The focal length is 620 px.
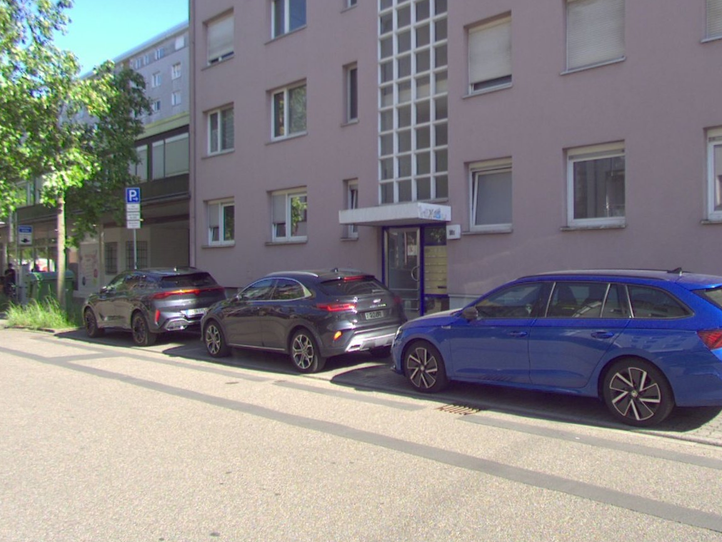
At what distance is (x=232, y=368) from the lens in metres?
10.5

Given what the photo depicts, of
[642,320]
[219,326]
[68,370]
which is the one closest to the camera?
[642,320]

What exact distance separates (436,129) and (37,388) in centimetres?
886

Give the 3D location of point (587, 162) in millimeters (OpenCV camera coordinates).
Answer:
(4101, -1900, 10951)

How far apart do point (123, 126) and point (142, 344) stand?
968 cm

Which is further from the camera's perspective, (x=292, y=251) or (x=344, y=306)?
(x=292, y=251)

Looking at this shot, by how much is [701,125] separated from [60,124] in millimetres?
16257

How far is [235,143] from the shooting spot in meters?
18.6

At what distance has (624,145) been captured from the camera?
10.4 meters

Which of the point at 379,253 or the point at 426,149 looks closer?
the point at 426,149

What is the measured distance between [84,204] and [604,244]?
16238 mm

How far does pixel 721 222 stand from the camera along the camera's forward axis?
912 centimetres

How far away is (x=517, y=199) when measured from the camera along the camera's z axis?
11.7 meters

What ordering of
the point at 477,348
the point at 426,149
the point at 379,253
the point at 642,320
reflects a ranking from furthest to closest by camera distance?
1. the point at 379,253
2. the point at 426,149
3. the point at 477,348
4. the point at 642,320

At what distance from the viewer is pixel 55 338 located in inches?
640

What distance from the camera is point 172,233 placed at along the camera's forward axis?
98.0ft

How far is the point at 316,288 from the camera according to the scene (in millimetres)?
9570

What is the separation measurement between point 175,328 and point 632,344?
9567 mm

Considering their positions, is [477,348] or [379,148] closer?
[477,348]

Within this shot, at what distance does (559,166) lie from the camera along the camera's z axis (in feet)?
36.3

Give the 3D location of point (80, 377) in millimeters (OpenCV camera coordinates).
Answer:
(-4184, 1538, 9722)

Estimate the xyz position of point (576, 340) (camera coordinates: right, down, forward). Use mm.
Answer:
(2205, 690, 6230)

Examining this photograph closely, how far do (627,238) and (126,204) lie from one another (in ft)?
46.3
